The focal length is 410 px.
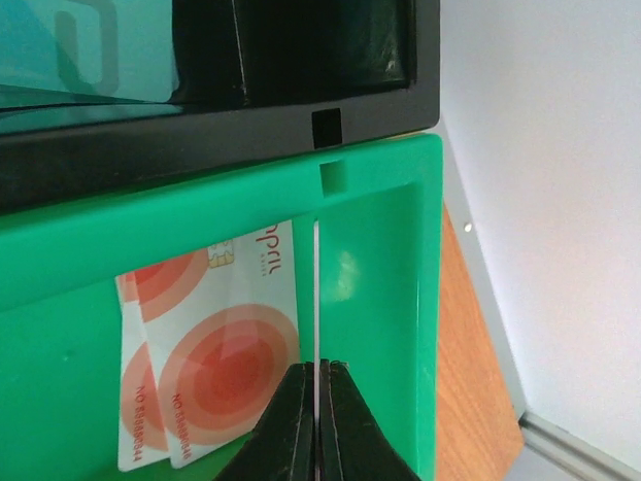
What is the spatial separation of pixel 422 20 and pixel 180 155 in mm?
62

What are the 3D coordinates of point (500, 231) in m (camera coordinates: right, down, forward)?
(0.118, -0.006, 0.268)

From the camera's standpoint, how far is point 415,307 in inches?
4.34

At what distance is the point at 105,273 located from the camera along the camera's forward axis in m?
0.06

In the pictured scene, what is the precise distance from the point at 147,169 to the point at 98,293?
0.285ft

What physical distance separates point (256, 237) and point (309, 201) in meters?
0.06

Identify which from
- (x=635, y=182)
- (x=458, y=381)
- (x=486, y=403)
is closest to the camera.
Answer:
(x=635, y=182)

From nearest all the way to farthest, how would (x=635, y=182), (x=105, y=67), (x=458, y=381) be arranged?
1. (x=105, y=67)
2. (x=635, y=182)
3. (x=458, y=381)

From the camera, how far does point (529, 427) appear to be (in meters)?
0.44

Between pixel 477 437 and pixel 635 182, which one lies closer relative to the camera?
pixel 635 182

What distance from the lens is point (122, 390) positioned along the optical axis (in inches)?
4.75

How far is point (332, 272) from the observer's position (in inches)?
5.08

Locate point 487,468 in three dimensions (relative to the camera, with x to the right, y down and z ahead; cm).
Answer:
(15.4, 20.9, 37.2)

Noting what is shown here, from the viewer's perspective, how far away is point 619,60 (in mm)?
153

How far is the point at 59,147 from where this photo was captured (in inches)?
2.08

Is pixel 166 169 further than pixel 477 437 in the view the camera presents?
No

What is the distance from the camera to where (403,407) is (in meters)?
0.13

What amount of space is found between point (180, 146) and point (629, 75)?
0.571 feet

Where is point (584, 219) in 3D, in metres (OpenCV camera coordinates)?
(0.140, -0.011, 0.215)

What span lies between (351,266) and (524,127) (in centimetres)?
13.7

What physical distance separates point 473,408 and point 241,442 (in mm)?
241

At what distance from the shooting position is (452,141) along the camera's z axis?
0.781ft

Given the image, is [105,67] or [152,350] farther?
[152,350]
